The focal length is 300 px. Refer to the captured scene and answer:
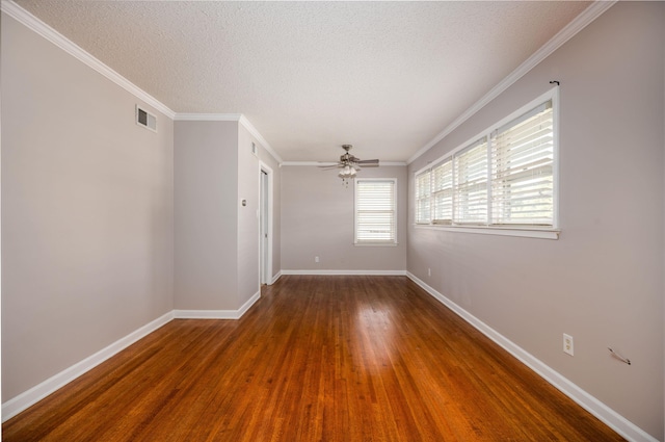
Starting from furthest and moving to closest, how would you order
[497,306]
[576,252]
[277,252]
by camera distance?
[277,252], [497,306], [576,252]

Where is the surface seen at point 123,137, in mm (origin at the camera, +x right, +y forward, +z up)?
(-2025, 2895, 804)

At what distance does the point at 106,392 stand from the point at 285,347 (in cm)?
139

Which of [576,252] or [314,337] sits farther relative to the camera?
[314,337]

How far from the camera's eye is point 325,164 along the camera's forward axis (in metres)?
6.55

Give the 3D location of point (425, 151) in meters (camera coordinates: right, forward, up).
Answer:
(1.67, 5.38, 1.25)

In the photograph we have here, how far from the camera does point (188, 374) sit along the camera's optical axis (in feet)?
7.88

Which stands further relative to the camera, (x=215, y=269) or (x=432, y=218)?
(x=432, y=218)

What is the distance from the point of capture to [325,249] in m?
6.67

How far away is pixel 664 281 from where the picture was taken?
152 cm

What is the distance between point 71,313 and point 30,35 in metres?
2.01

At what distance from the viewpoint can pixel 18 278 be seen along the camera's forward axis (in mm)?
1962

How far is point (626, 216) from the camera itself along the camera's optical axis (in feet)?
5.62

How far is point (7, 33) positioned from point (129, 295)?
7.29 ft

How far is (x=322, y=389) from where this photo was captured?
2188 millimetres

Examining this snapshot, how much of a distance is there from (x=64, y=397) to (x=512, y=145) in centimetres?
410

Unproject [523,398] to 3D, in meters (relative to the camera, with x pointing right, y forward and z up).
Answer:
(1.31, 2.06, -1.22)

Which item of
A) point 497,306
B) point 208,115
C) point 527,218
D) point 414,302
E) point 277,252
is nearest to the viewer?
point 527,218

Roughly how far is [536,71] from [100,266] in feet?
13.3

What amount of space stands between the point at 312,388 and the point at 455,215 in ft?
9.52

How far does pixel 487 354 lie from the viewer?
2.74m

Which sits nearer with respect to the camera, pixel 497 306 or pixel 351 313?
pixel 497 306

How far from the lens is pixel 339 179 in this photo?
661cm
